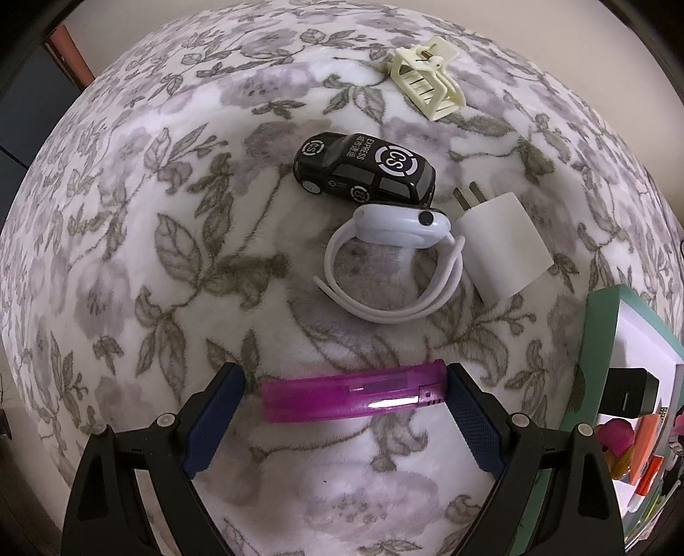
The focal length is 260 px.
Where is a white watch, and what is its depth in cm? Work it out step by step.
Pixel: (385, 224)
Edges: (331, 236), (456, 288)
Size in the image = sqrt((456 - 331)**2 + (288 - 236)**2) = 135 px
True size ~ 5.5 cm
Distance = focal length * true size / size in the image = 260 * 5.5 / 135 = 10.6 cm
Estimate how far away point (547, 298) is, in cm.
11.8
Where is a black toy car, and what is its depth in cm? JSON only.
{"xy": [364, 168], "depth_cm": 10.5}
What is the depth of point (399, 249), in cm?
12.4
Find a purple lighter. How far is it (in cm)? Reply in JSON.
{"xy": [367, 392], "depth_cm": 10.1}
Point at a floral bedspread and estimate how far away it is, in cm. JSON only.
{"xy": [162, 242], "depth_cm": 12.7}
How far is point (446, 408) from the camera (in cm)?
11.0
